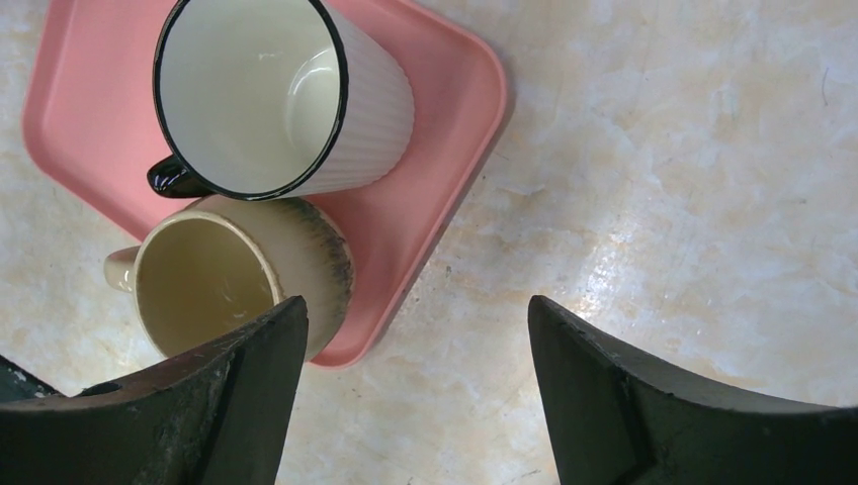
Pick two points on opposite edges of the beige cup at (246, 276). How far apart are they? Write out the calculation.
Real size ≈ 13.3 cm
Edge pixels: (105, 274), (352, 279)
Size in pixels = √((352 - 105)² + (279 - 274)²) = 247 px
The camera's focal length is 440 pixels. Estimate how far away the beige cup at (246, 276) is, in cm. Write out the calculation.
Distance = focal length × real size / size in pixels = 440 × 13.3 / 247 = 23.7 cm
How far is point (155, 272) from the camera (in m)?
0.22
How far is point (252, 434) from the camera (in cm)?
9.8
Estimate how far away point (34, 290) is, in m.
0.36
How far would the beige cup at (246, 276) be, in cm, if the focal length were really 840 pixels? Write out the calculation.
Distance = focal length × real size / size in pixels = 840 × 13.3 / 247 = 45.2 cm
